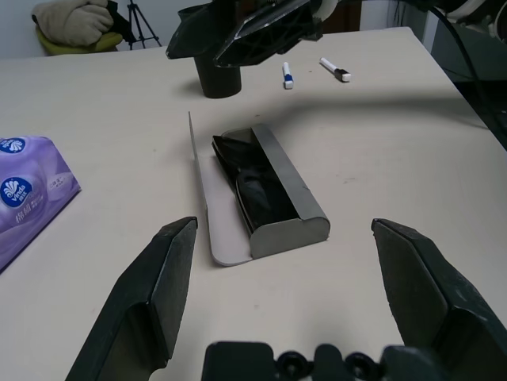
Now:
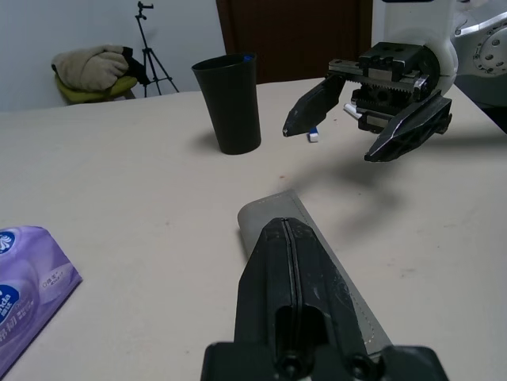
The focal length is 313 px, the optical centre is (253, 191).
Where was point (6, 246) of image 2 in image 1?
[19, 148]
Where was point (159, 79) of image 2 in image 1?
[145, 38]
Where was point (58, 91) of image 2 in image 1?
[39, 45]
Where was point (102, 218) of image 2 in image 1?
[96, 147]
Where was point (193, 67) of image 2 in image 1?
[179, 12]
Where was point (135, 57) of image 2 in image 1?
[120, 12]
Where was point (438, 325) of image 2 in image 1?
[364, 210]
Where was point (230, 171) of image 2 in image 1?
[212, 110]
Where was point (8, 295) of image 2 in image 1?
[23, 186]
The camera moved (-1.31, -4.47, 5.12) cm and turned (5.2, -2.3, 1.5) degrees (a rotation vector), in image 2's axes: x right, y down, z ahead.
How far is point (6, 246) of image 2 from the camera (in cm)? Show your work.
In image 1: (19, 148)
Lens distortion: small
Without the rotation = (19, 148) rotated by (-5.2, 2.3, -1.5) degrees = (39, 183)
Parallax in y = 183 - 246 = -63 px
Pixels from centre = 183 - 191 = -8 px
Depth = (focal length * move down - pixels from centre * move ahead) / parallax = (313 * (-4.47) - (-8) * 5.12) / (-63) = (-1399.11 - (-40.96)) / (-63) = -1358.15 / (-63) = 21.6 cm
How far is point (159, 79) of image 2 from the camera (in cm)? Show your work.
In image 1: (145, 38)
Lens distortion: small
Without the rotation = (145, 38) rotated by (-5.2, 2.3, -1.5) degrees = (159, 76)
Parallax in y = 76 - 79 = -3 px, too small to triangulate
Estimated depth ≈ 227.8 cm
